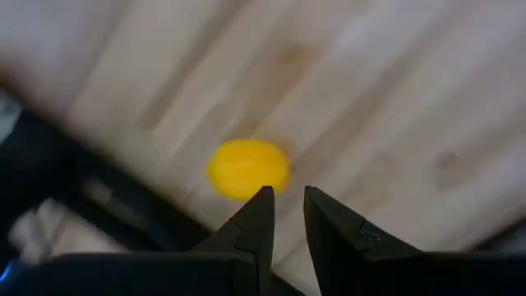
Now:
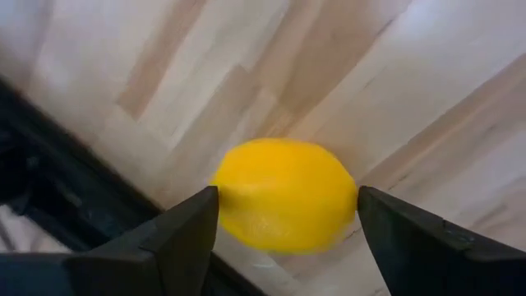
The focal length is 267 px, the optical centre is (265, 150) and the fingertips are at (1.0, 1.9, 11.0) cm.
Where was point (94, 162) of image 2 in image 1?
[116, 165]
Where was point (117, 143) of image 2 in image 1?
[133, 151]
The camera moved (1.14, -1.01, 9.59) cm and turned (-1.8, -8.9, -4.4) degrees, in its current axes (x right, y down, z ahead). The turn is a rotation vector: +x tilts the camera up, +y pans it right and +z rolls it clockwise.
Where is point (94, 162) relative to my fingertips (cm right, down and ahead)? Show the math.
Same point in image 1: (116, 165)
Lens distortion: small
Corrected for the turn = (116, 165) rotated by (1.8, 8.9, 4.4) degrees = (166, 147)
Parallax in x = 166 − 94 = 72 px
Pixels from centre = 166 − 265 = -99 px
Depth = (focal length × move right − pixels from centre × move ahead) ÷ parallax = (267 × 1.14 − (-99) × 9.59) ÷ 72 = (304.38 − (-949.41)) ÷ 72 = 1253.79 ÷ 72 = 17.4 cm
Right of the camera ≈ -11.3 cm
Down from the camera ≈ 0.8 cm
Offset = (right, down, depth) − fingertips = (-11.3, 0.8, 17.4) − (1.0, 1.9, 11.0) = (-12.3, -1.1, 6.4) cm
Would the fingertips close on that exact spot? no
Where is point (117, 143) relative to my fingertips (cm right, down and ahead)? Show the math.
Same point in image 1: (133, 151)
Lens distortion: small
Corrected for the turn = (133, 151) rotated by (1.8, 8.9, 4.4) degrees = (182, 135)
Parallax in x = 182 − 117 = 65 px
Pixels from centre = 182 − 265 = -83 px
Depth = (focal length × move right − pixels from centre × move ahead) ÷ parallax = (267 × 1.14 − (-83) × 9.59) ÷ 65 = (304.38 − (-795.97)) ÷ 65 = 1100.35 ÷ 65 = 16.9 cm
Right of the camera = (x − centre x) × depth ÷ focal length = (117 − 265) × 16.9 ÷ 267 = -9.4 cm
Down from the camera = (y − centre y) × depth ÷ focal length = (143 − 150) × 16.9 ÷ 267 = -0.4 cm
Offset = (right, down, depth) − fingertips = (-9.4, -0.4, 16.9) − (1.0, 1.9, 11.0) = (-10.4, -2.3, 5.9) cm
Would the fingertips close on that exact spot? no
